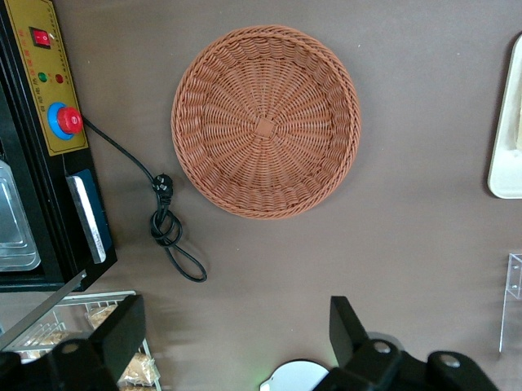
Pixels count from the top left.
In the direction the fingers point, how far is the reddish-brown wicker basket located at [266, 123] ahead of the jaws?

roughly 381 mm

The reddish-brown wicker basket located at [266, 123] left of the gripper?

nope

